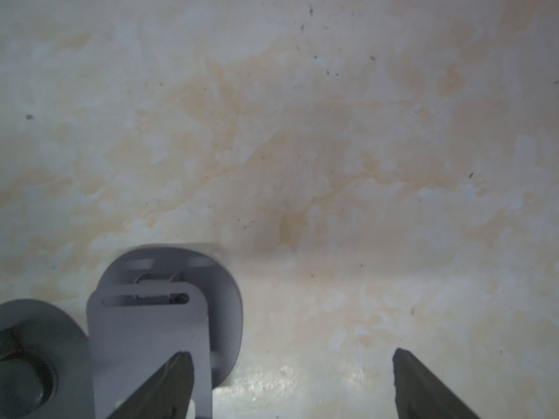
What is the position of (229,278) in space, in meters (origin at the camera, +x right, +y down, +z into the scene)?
(-0.027, 0.036, 0.130)

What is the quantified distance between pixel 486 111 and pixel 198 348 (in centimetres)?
18.9

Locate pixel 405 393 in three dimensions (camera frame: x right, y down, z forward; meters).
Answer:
(0.044, 0.060, 0.076)

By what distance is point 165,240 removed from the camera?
0.438 ft

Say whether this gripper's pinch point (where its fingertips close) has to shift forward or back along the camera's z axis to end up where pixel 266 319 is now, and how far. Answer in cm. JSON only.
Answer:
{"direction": "forward", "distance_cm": 3.9}

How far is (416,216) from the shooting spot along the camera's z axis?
0.127m

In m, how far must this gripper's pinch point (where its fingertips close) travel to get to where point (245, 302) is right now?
0.047

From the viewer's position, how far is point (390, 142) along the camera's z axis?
127mm

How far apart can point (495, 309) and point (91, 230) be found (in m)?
0.232

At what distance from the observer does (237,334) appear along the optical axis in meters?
0.131

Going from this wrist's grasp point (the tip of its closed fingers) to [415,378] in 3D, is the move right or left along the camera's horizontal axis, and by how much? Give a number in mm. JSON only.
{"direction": "right", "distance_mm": 37}

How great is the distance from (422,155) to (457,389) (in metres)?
0.129

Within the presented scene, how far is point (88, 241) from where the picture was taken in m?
0.136

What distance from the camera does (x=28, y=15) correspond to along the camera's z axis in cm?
13.5

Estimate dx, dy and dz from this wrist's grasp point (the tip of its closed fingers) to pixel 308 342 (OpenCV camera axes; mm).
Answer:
(10, 15, 38)

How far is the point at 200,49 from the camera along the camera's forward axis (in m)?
0.131

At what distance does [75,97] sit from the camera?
13.5 cm

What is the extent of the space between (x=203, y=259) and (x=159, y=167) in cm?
5.3

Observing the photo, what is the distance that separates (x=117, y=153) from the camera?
0.440 feet

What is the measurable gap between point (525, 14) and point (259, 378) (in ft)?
0.772

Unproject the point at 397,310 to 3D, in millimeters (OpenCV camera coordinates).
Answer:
(68, 54, 128)

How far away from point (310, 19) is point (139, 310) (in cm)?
16.2
